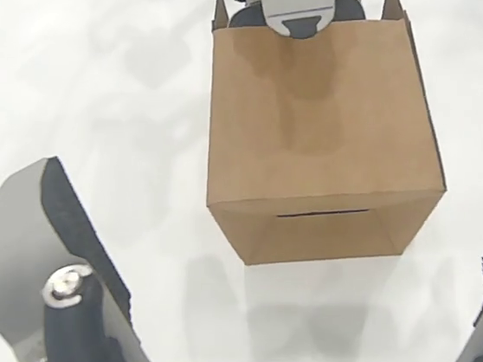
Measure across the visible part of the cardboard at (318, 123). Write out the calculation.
Physical size ~ 8.0 cm
Opposite edges: (211, 130), (429, 117)
Apparent size = sqrt((429 - 211)**2 + (130 - 117)**2) = 218 px
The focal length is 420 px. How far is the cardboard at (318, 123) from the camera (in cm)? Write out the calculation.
Distance from the camera = focal length * physical size / apparent size = 420 * 8.0 / 218 = 15.4 cm
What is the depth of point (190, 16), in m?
0.291
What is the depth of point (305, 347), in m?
0.190
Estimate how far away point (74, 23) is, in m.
0.293
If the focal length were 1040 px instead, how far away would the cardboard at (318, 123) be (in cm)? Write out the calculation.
Distance from the camera = focal length * physical size / apparent size = 1040 * 8.0 / 218 = 38.2 cm
